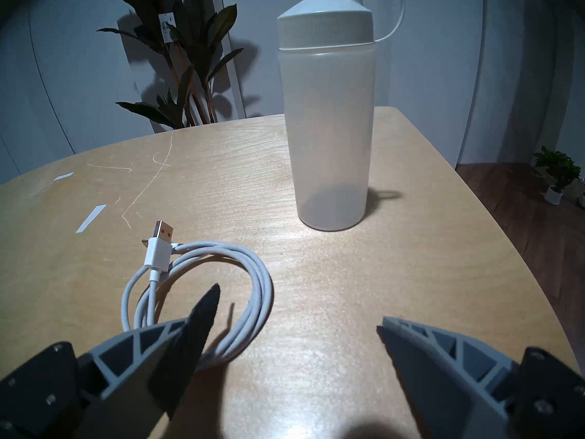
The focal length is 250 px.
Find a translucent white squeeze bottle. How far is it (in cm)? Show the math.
Pixel: (327, 136)
Opposite edges: (284, 113), (373, 111)
Apparent size = √((373 - 284)² + (113 - 111)²) = 89 px
Real size ≈ 4.8 cm
Depth = focal length × real size / apparent size = 250 × 4.8 / 89 = 13.5 cm
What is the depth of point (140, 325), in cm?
13.0
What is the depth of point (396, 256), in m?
0.153
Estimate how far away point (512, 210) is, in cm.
127.5
